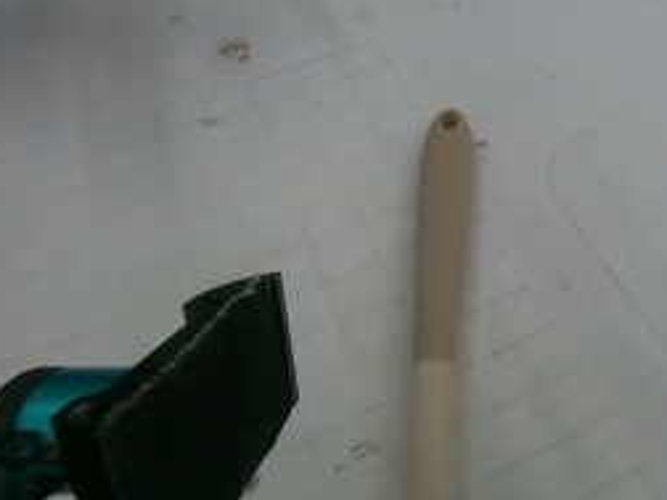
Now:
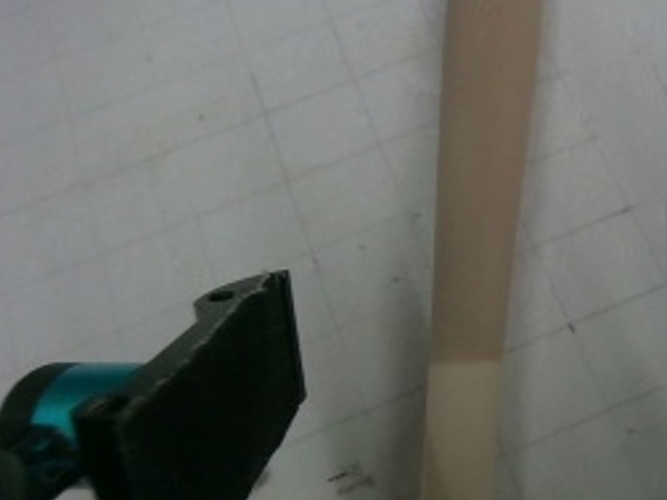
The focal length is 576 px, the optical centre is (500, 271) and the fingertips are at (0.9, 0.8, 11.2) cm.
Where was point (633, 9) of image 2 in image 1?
[526, 181]
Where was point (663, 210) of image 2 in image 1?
[547, 287]
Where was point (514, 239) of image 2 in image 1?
[459, 302]
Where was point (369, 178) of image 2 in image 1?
[373, 279]
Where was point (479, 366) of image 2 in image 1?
[440, 364]
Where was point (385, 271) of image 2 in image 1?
[385, 330]
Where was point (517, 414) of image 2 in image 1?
[464, 404]
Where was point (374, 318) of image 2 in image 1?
[379, 356]
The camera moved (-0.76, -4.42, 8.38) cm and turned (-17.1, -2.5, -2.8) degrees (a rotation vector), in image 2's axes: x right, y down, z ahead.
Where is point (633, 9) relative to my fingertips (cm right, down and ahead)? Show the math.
In image 1: (526, 181)
Lens distortion: small
Corrected for the turn = (526, 181) rotated by (17.1, 2.5, 2.8) degrees = (565, -8)
Disparity in x = 565 - 633 = -68 px
Pixels from centre = 565 - 500 = 65 px
Depth = (focal length * move right - pixels from centre * move ahead) / disparity = (576 * (-0.76) - 65 * 8.38) / (-68) = (-437.76 - 544.7) / (-68) = -982.46 / (-68) = 14.4 cm
Right of the camera = (x - centre x) * depth / focal length = (633 - 500) * 14.4 / 576 = 3.3 cm
Down from the camera = (y - centre y) * depth / focal length = (9 - 271) * 14.4 / 576 = -6.6 cm
Offset = (right, down, depth) - fingertips = (3.3, -6.6, 14.4) - (0.9, 0.8, 11.2) = (2.4, -7.4, 3.2) cm
Is that point where the fingertips would close? no
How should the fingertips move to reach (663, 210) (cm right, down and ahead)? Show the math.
In image 1: (547, 287)
Lens distortion: small
Corrected for the turn = (547, 287) rotated by (17.1, 2.5, 2.8) degrees = (578, 114)
Disparity in y = 114 - 210 = -96 px
Pixels from centre = 114 - 271 = -157 px
Depth = (focal length * move down - pixels from centre * move ahead) / disparity = (576 * (-4.42) - (-157) * 8.38) / (-96) = (-2545.92 - (-1315.66)) / (-96) = -1230.26 / (-96) = 12.8 cm
Right of the camera = (x - centre x) * depth / focal length = (663 - 500) * 12.8 / 576 = 3.6 cm
Down from the camera = (y - centre y) * depth / focal length = (210 - 271) * 12.8 / 576 = -1.4 cm
Offset = (right, down, depth) - fingertips = (3.6, -1.4, 12.8) - (0.9, 0.8, 11.2) = (2.7, -2.2, 1.6) cm
Is that point where the fingertips would close? no
